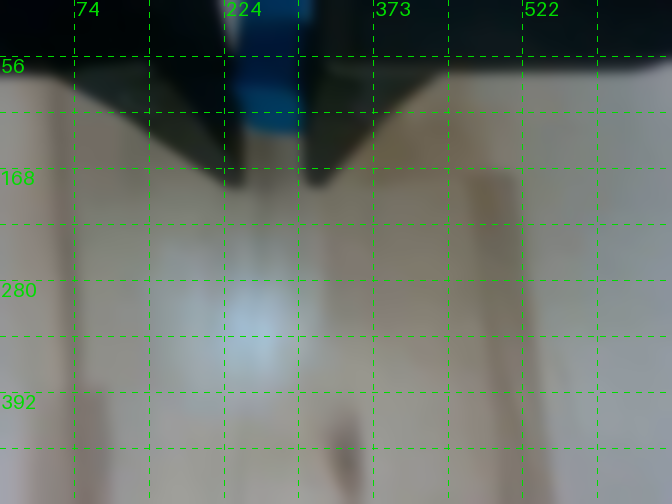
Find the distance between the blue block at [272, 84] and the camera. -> approx. 84 mm
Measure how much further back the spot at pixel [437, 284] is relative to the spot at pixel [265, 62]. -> approx. 30 mm
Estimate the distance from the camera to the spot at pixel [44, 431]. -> approx. 115 mm
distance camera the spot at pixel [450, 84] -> approx. 117 mm
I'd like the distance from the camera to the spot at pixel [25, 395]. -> approx. 116 mm
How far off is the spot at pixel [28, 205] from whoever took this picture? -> approx. 120 mm
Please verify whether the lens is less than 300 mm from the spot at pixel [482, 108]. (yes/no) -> yes
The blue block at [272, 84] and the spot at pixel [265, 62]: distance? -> approx. 4 mm
